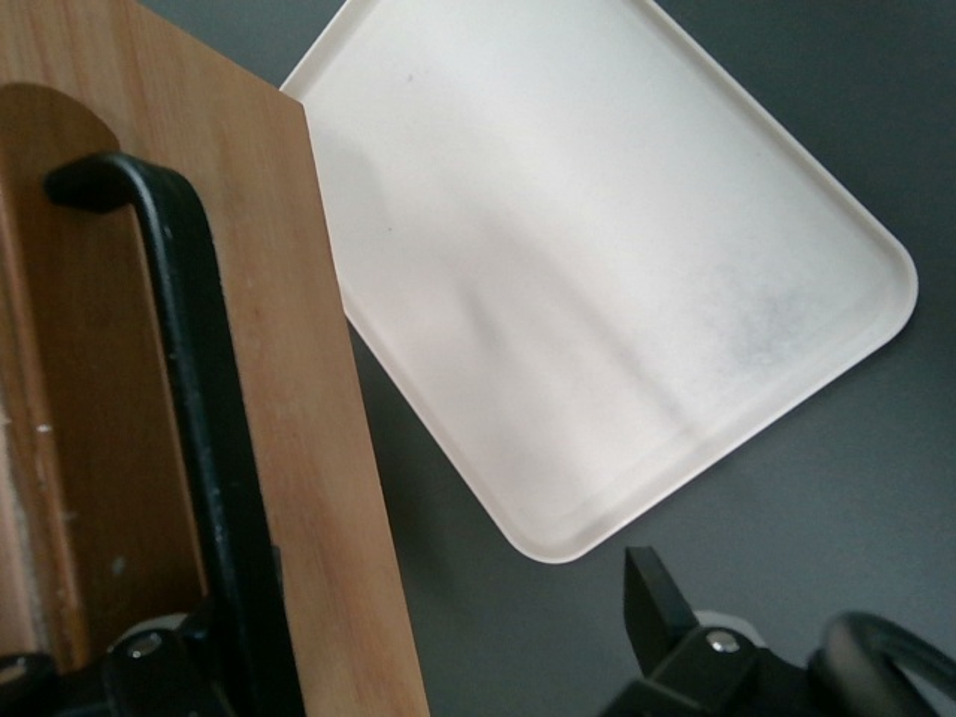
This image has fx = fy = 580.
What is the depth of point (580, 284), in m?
0.351
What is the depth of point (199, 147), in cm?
17.8
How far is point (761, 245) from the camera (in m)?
0.313
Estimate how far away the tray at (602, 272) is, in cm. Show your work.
Physical span ≈ 27.4 cm
Opposite edges: (370, 348), (739, 85)
Span in pixels = √((739 − 370)² + (348 − 85)²) = 453 px
Distance from the camera = focal length × physical span ÷ span in pixels = 580 × 27.4 ÷ 453 = 35.1 cm
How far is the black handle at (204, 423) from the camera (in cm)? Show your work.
Physical span ≈ 12.3 cm
Opposite edges: (107, 153), (298, 681)
Span in pixels = √((298 − 107)² + (681 − 153)²) = 561 px
Distance from the camera = focal length × physical span ÷ span in pixels = 580 × 12.3 ÷ 561 = 12.7 cm
